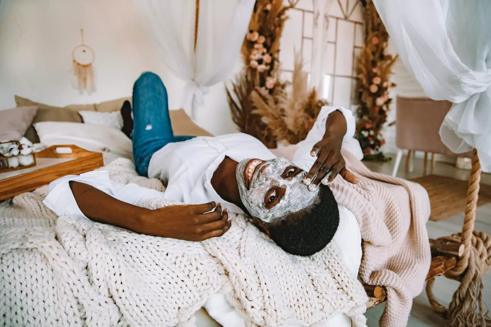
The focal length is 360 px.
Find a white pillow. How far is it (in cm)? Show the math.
Pixel: (84, 137)
Edge pixels: (34, 128), (131, 144)
Size in the image = sqrt((131 - 34)^2 + (144 - 128)^2) = 98 px
Physical size ≈ 53.0 cm
Depth = focal length * physical size / size in the image = 360 * 53.0 / 98 = 194.7 cm
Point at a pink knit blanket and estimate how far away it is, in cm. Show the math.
Pixel: (388, 235)
Edge pixels: (348, 152), (406, 323)
Size in the image = sqrt((406 - 348)^2 + (323 - 152)^2) = 181 px
Physical size ≈ 55.1 cm
Depth = focal length * physical size / size in the image = 360 * 55.1 / 181 = 109.6 cm
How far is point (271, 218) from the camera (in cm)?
95.4
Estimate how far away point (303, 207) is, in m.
0.94
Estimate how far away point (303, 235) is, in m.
0.93
